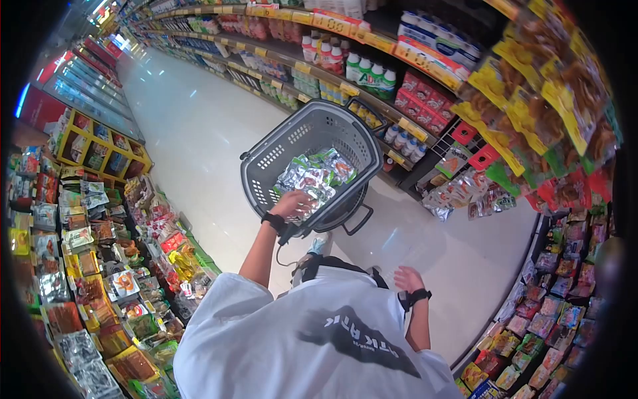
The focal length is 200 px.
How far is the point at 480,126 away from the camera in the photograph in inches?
15.40

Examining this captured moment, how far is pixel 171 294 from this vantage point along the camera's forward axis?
1140 mm

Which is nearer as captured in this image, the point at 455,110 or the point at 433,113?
the point at 455,110

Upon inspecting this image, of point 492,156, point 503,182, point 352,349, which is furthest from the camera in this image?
point 503,182

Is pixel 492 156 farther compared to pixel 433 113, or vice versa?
pixel 433 113

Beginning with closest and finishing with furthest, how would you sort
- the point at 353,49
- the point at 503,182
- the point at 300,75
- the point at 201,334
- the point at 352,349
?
the point at 201,334
the point at 352,349
the point at 503,182
the point at 353,49
the point at 300,75

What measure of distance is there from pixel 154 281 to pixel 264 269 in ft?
4.091

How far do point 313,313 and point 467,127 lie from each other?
2.031 ft

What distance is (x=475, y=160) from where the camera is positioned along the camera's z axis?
1.609ft

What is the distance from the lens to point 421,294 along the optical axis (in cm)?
48.1

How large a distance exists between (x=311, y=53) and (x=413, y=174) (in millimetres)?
840

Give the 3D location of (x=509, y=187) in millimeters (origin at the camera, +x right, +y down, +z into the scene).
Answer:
(657, -29, 465)

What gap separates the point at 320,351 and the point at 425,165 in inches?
36.85

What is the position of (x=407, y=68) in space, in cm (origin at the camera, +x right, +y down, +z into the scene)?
(27.7, -39.4, 49.6)

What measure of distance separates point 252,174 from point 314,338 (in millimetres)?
675

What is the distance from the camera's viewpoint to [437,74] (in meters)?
0.378

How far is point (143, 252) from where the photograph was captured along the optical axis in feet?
4.026

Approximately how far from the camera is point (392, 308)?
0.401 m

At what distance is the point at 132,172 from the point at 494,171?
9.318 ft

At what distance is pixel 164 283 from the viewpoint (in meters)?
1.175

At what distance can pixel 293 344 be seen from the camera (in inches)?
7.82

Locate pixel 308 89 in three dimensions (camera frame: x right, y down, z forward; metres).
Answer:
(-0.055, -0.590, 1.020)

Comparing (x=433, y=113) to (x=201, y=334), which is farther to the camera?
(x=433, y=113)
